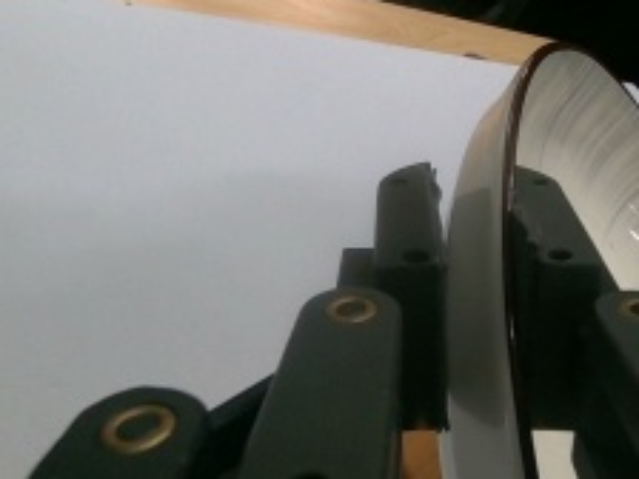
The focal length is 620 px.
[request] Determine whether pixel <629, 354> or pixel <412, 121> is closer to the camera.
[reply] Pixel <629, 354>
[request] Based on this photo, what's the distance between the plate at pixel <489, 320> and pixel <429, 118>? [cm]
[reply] 38.3 cm
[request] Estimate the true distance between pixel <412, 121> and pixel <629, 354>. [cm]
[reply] 38.5 cm
